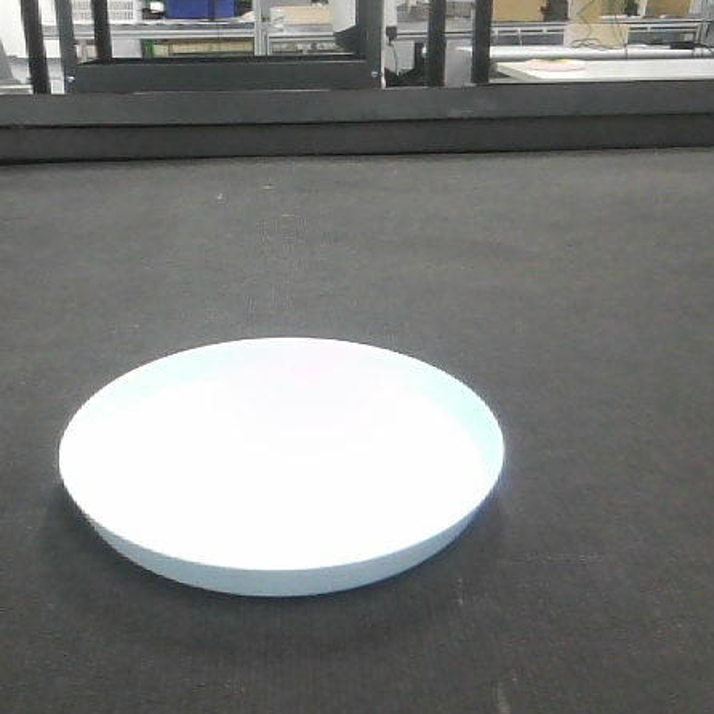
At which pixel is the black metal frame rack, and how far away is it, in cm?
(104, 74), 173.1 cm
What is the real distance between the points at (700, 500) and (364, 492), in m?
0.137
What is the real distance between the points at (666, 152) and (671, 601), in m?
0.858
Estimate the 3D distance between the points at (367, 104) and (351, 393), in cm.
66.7
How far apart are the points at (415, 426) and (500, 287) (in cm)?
22.4
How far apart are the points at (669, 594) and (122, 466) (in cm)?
21.9
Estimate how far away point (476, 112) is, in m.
0.982
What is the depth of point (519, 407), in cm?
39.4
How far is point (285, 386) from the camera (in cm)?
41.5
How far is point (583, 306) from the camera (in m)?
0.524
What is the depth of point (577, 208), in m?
0.741
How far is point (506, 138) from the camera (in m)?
0.996
